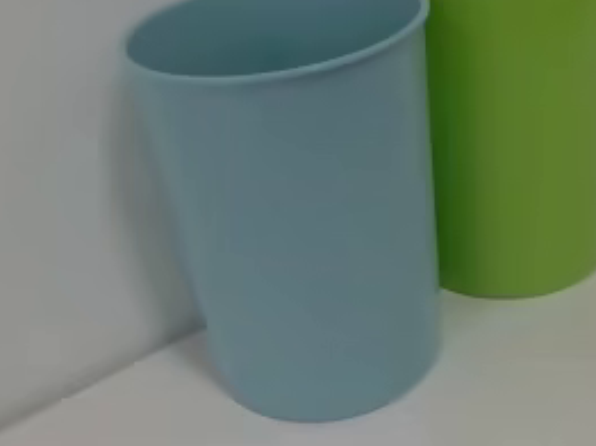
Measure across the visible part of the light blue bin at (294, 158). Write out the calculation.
Actual size ≈ 14.5 cm
Edges: (173, 202), (432, 193)
Size in the image = √((432 − 173)² + (202 − 193)²) = 259 px
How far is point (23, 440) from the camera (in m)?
0.562
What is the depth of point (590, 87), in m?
0.547
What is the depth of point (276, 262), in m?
0.476
